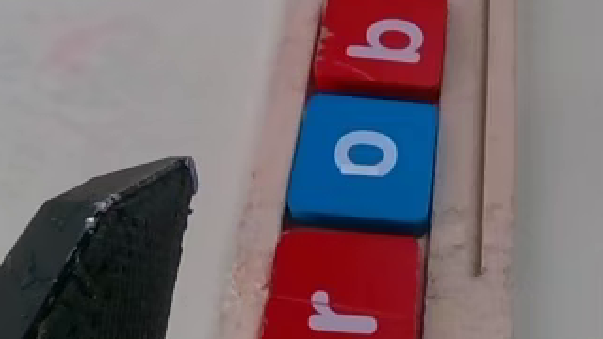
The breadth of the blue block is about 3.1 centimeters.
